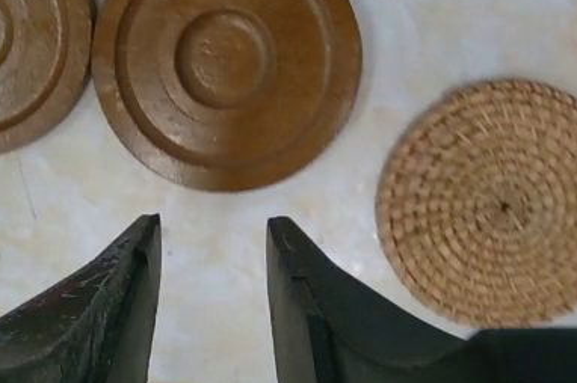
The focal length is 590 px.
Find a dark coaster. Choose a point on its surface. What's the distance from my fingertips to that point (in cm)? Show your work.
Where the fingertips would meet: pixel (213, 221), depth ~ 14.9 cm
Dark coaster: pixel (225, 56), depth ~ 24.3 cm
Forward = object depth - fingertip depth = 24.3 - 14.9 = 9.4 cm
Right of the fingertips ~ 0.3 cm
Down from the fingertips ~ -5.5 cm
Straight-line distance = sqrt(forward**2 + right**2 + down**2) = sqrt(9.4**2 + 0.3**2 + (-5.5)**2) = 10.9 cm
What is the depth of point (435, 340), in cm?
7.0
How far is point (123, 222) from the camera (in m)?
0.26
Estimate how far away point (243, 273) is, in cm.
26.1
